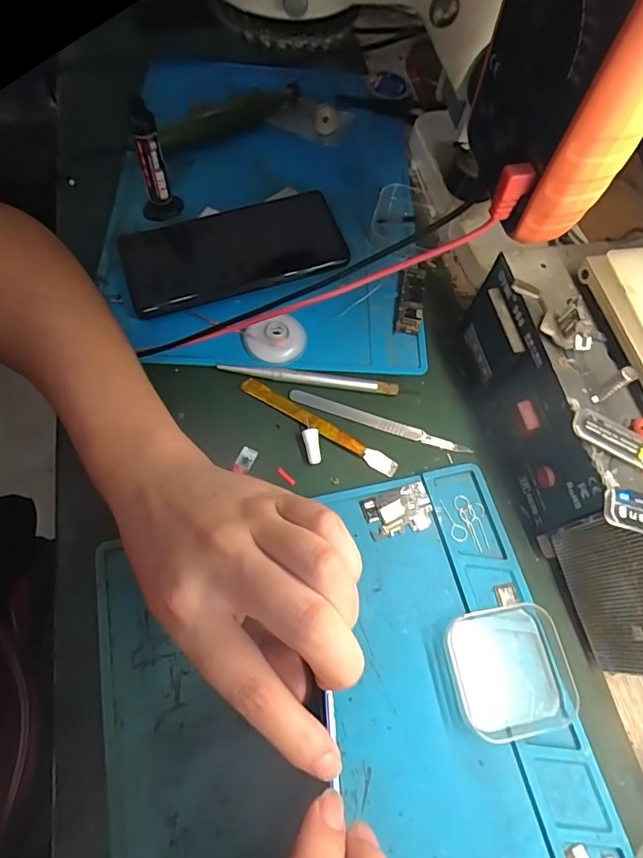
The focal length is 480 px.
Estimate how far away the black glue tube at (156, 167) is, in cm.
36.5
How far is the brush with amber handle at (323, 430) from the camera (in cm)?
33.1
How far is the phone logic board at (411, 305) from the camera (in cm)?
37.5
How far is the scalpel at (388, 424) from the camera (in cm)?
33.6
